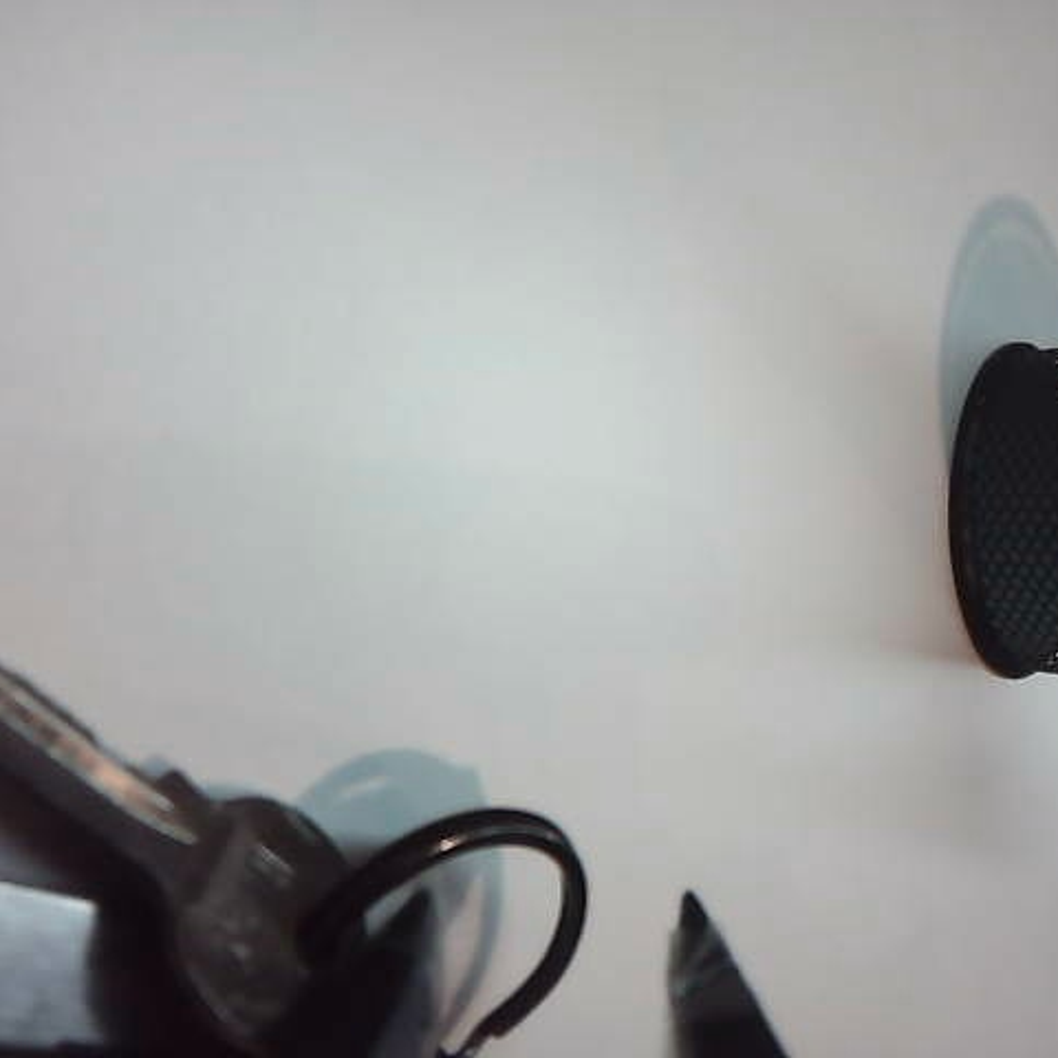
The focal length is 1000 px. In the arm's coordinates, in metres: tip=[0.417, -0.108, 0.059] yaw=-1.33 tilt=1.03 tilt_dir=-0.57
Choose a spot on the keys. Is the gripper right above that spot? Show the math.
Keys: at (206, 915)
Spot straight below the gripper: (430, 898)
Gap right in the picture ≈ -0.021 m
Gap up in the picture ≈ 0.001 m
Picture right, in the arm's axes = (cos(yaw), sin(yaw)) = (cos(-1.33), sin(-1.33)) = (0.238, -0.971)
Picture up, in the arm's axes = (-sin(yaw), cos(yaw)) = (0.971, 0.238)
Move = gap right * picture right + gap up * picture up = -0.021 * (0.238, -0.971) + 0.001 * (0.971, 0.238) = (-0.004, 0.021) m
Target = tip + move = (0.417, -0.108) + (-0.004, 0.021) = (0.413, -0.087) m
Distance to move = sqrt((-0.004)^2 + 0.021^2) = 0.021 m
Lined up (within 0.02 m)? 0.021 >= 0.02, so no
